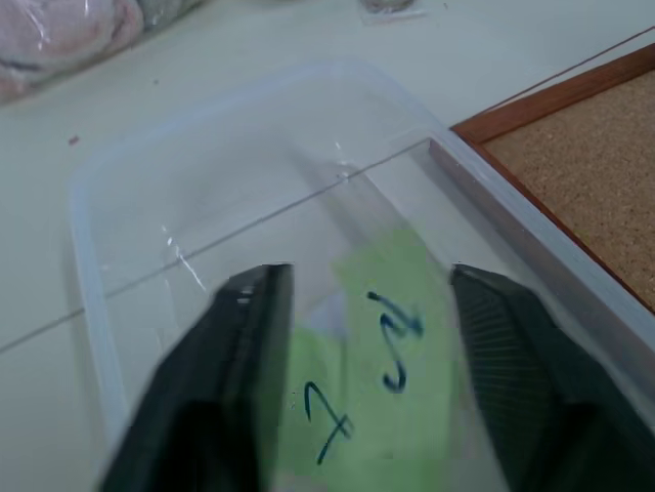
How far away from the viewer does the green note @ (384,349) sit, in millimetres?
167 millimetres.
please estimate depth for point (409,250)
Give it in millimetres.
196 millimetres.
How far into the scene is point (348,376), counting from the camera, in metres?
0.161 metres.
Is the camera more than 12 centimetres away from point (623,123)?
Yes.
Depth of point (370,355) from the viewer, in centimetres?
16.6 centimetres.
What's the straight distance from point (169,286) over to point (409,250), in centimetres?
12.1 centimetres.
